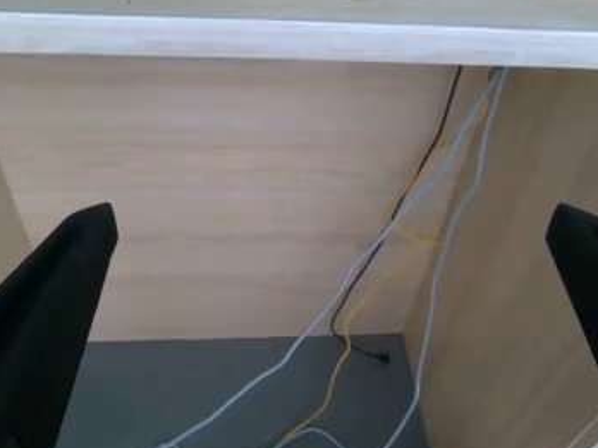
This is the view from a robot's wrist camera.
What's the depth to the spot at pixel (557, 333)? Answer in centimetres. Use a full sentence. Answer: The spot at pixel (557, 333) lies at roughly 67.4cm from the camera.
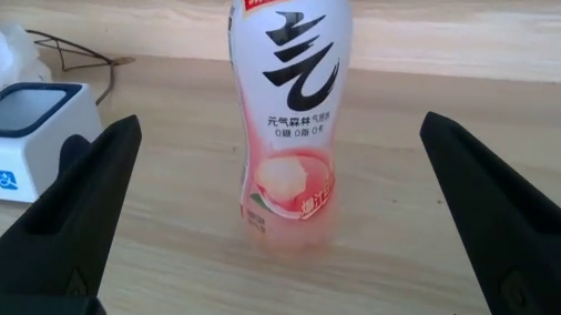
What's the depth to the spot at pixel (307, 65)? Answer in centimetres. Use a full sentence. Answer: The spot at pixel (307, 65) lies at roughly 17.1cm from the camera.
